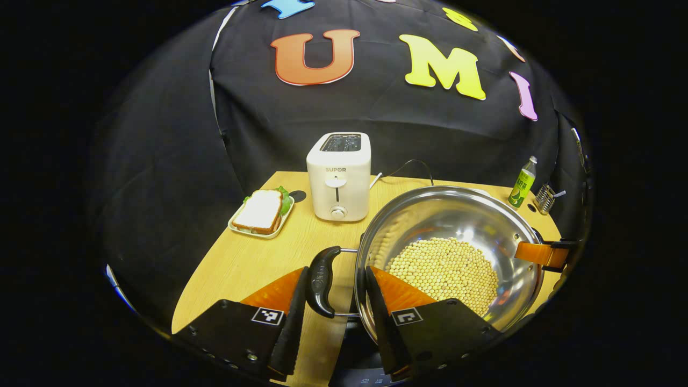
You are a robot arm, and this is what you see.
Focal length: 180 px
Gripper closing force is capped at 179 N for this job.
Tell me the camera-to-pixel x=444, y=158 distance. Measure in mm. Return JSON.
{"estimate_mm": 567}
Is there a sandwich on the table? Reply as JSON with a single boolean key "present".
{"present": true}
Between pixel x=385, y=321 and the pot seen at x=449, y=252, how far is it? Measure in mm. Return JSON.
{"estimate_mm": 183}
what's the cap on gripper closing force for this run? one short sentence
The gripper closing force is capped at 179 N.
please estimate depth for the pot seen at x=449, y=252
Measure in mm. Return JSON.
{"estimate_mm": 196}
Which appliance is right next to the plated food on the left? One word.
Toaster
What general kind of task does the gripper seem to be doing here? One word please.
Cooking
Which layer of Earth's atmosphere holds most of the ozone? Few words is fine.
The stratosphere
